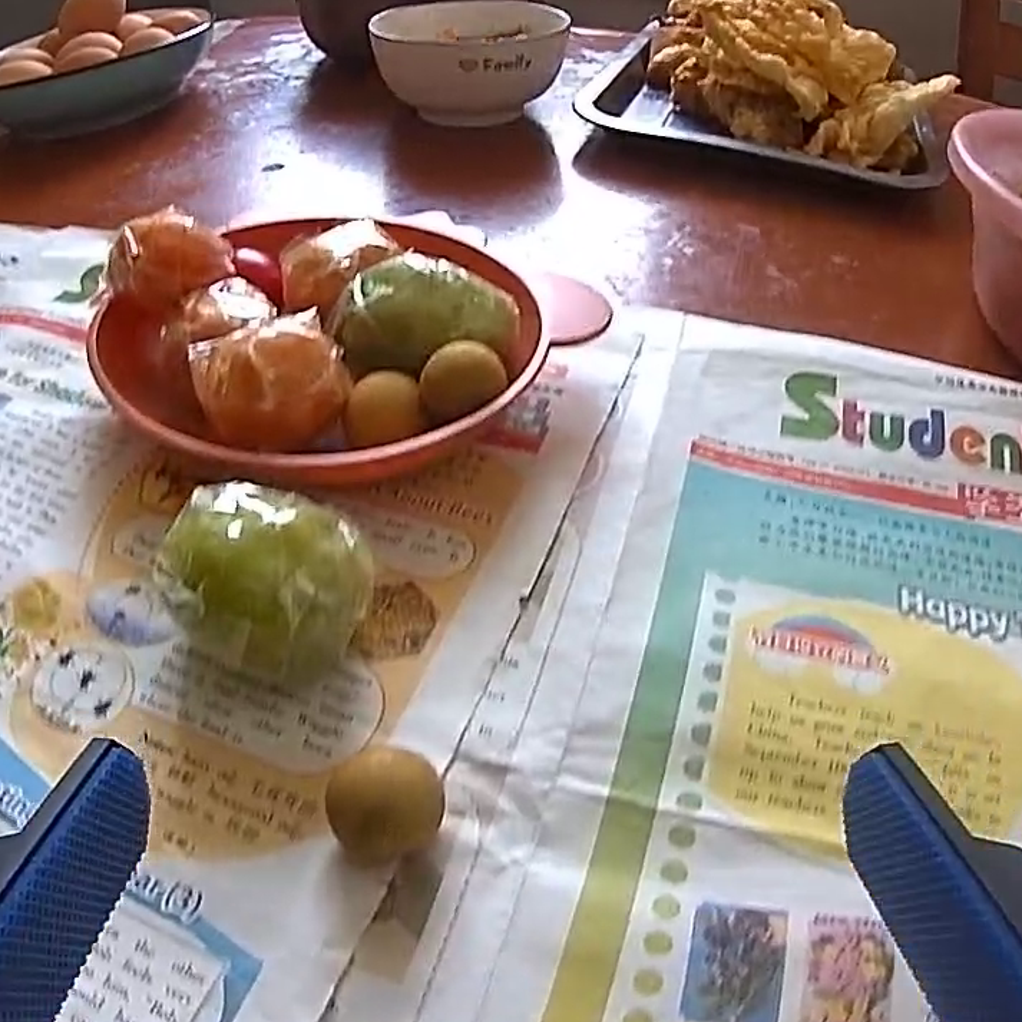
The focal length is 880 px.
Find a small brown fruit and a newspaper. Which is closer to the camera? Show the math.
Small brown fruit: at (384, 803), depth ~ 16.3 cm
Newspaper: at (1005, 571), depth ~ 22.6 cm
Depths: 16.3 < 22.6
Closer: small brown fruit
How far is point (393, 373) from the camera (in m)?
0.246
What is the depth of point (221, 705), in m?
0.198
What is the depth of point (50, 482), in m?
0.252
